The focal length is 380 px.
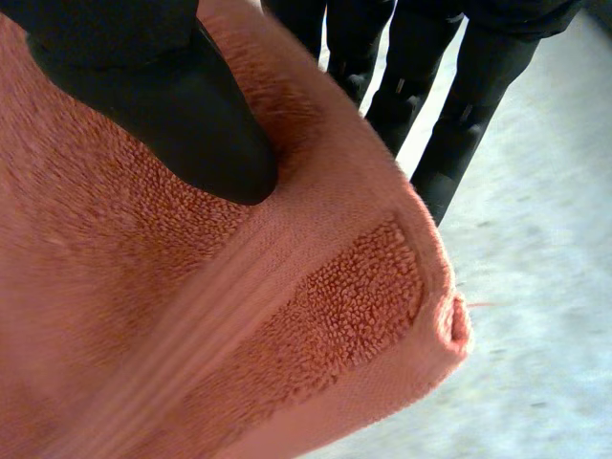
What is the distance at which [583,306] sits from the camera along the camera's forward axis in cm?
72.2

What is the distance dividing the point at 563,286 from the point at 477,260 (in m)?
0.20

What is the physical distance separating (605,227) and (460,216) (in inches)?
14.87

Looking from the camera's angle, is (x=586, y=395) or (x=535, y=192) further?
(x=535, y=192)

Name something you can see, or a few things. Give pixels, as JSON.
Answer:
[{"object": "towel", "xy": [240, 316]}]

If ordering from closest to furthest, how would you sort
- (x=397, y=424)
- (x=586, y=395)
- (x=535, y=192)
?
(x=397, y=424) → (x=586, y=395) → (x=535, y=192)

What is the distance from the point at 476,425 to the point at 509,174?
19.36 inches

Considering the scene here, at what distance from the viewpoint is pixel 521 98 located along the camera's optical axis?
2.880ft

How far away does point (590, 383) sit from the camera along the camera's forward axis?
66.4cm

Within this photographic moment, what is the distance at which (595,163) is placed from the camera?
0.88 meters

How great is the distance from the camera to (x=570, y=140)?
880 mm

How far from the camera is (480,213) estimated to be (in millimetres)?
723

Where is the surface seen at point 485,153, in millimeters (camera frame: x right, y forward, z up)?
(381, 782, 152)

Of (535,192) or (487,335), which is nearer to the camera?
(487,335)

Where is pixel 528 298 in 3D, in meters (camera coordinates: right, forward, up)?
(0.416, 0.688, -0.134)

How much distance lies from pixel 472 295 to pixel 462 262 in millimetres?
60

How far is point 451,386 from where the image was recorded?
0.58m

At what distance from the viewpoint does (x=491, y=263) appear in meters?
0.69
